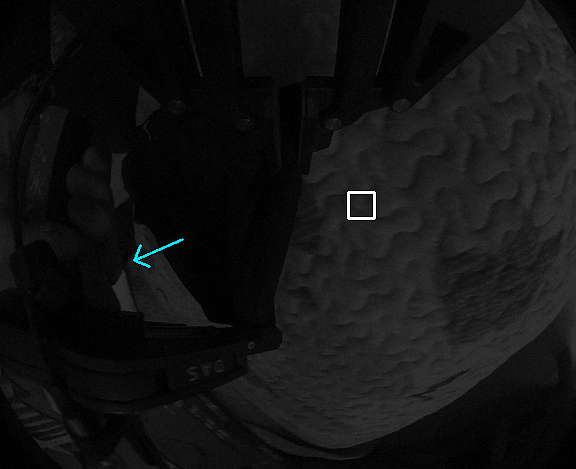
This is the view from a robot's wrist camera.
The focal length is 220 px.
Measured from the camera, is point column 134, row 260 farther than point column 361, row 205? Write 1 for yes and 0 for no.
1
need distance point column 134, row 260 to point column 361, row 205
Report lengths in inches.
27.4
